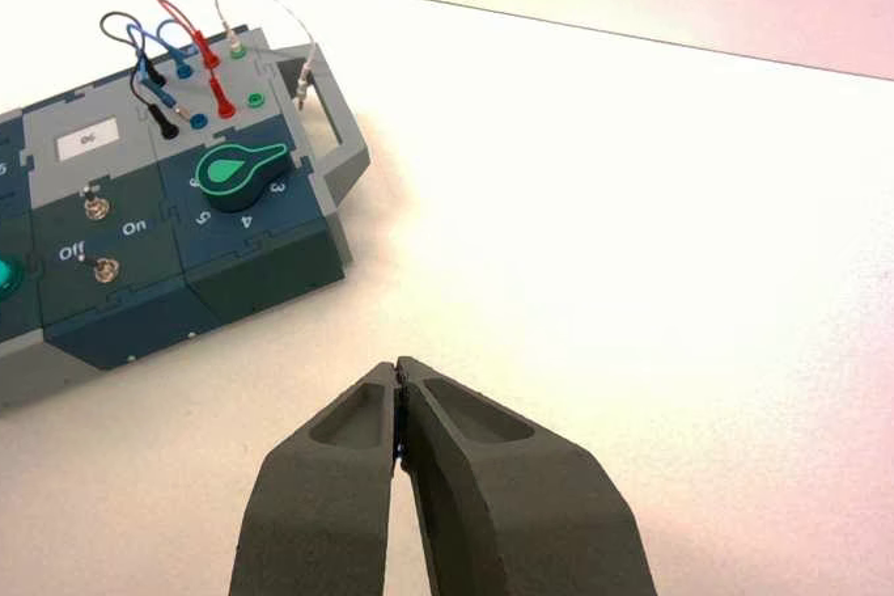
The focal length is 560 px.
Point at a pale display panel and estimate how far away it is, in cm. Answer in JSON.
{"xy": [87, 139], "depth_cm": 42.7}
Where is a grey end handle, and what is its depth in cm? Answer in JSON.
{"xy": [340, 130], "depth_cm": 39.5}
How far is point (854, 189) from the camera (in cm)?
40.7
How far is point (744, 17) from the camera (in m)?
0.47
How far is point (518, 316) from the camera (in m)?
0.40
